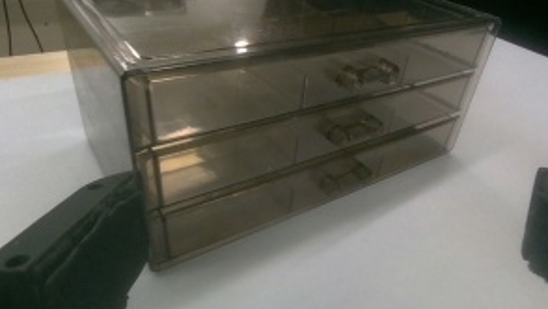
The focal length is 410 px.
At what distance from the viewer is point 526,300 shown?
0.655 ft

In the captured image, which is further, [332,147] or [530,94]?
[530,94]

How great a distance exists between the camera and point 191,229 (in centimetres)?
19.7

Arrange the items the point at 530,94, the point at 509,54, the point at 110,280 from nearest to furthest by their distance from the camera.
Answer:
1. the point at 110,280
2. the point at 530,94
3. the point at 509,54

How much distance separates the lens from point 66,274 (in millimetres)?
62

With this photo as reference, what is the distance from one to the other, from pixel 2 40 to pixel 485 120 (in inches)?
52.79

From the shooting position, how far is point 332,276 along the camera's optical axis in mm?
203

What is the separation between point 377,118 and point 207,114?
0.358 ft

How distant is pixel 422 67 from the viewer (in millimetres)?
232

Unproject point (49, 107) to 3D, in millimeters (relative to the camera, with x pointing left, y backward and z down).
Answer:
(167, -310, -35)

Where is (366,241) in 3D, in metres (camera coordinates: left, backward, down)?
(-0.052, -0.226, 0.049)

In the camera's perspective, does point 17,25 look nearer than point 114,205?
No

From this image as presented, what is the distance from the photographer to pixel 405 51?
0.215 metres

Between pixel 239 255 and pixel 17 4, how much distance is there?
130.1 centimetres

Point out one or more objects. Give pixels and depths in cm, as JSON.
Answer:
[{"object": "box", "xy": [273, 105], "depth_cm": 18.5}]

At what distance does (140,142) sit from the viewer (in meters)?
0.157

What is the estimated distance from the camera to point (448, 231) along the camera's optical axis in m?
0.237

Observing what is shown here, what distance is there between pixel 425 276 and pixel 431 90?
0.115 meters
